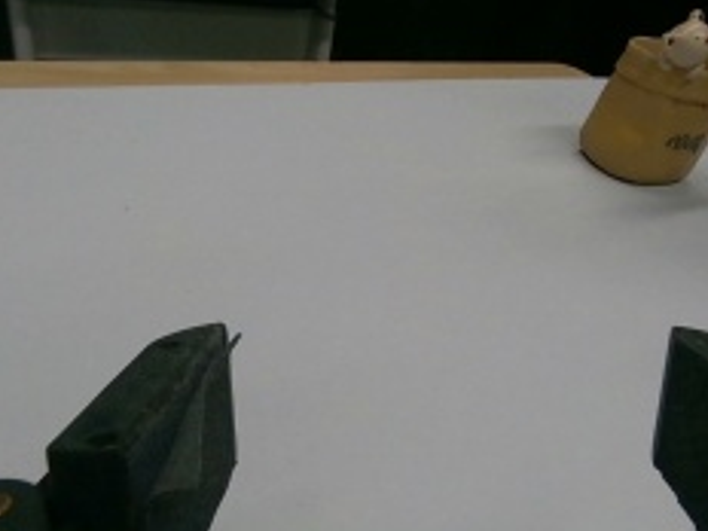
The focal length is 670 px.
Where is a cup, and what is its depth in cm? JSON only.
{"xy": [657, 111], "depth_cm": 42.1}
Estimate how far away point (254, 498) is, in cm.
20.2
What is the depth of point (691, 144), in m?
0.439
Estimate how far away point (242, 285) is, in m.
0.284
